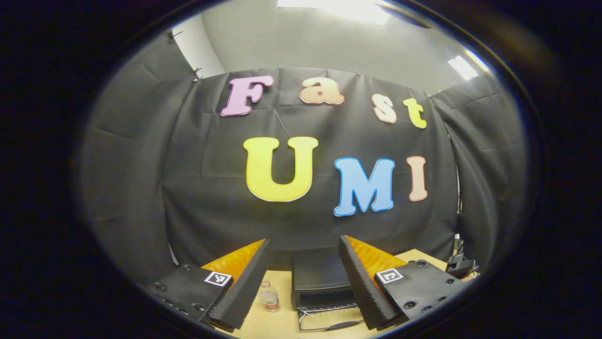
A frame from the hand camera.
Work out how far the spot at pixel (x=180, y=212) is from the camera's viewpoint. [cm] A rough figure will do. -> 57 cm
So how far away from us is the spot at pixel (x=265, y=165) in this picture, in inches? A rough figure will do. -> 26 in
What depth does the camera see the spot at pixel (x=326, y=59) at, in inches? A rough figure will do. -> 57 in
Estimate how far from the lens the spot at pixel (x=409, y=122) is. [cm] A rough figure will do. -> 77 cm
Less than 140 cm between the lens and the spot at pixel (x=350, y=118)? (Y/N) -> Y
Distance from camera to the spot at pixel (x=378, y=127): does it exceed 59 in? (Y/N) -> N
